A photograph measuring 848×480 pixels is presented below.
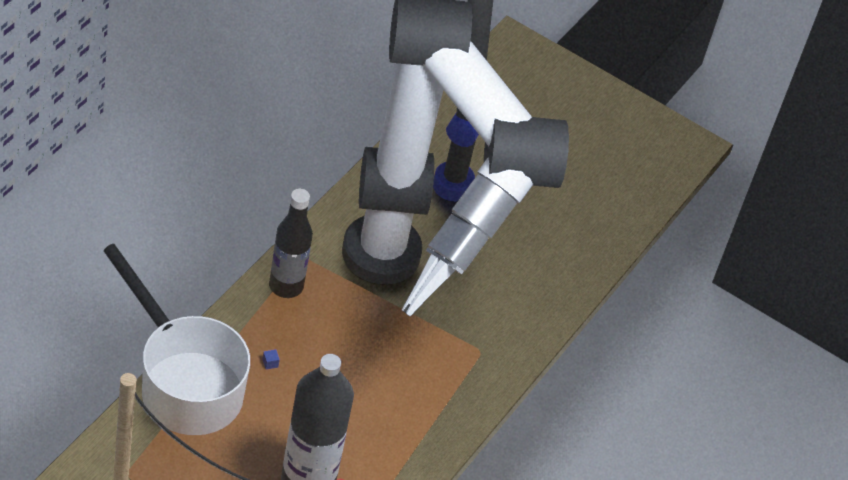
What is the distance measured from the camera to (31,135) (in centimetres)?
488.3

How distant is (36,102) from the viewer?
482.1 centimetres

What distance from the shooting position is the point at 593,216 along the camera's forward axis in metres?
3.954

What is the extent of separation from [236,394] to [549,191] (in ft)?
2.591

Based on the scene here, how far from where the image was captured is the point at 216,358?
361.9 centimetres

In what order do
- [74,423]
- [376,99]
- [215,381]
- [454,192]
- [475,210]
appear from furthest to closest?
[376,99], [74,423], [454,192], [215,381], [475,210]

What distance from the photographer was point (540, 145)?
3.307 m

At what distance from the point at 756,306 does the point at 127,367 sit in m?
1.441

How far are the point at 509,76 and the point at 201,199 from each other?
3.639 ft

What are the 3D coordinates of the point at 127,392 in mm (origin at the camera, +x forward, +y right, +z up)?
(3156, -425, -219)

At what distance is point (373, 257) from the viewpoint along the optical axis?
377.0 cm

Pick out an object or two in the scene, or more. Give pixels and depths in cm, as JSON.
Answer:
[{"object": "bottle", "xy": [318, 423], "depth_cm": 330.9}]

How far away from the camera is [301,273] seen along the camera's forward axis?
3690 mm

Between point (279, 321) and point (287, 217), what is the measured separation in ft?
0.635

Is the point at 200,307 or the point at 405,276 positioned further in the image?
the point at 200,307

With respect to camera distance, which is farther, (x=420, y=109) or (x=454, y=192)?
(x=454, y=192)

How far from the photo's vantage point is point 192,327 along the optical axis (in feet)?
11.714

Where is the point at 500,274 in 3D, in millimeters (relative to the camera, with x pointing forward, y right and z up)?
(3834, 133, -60)
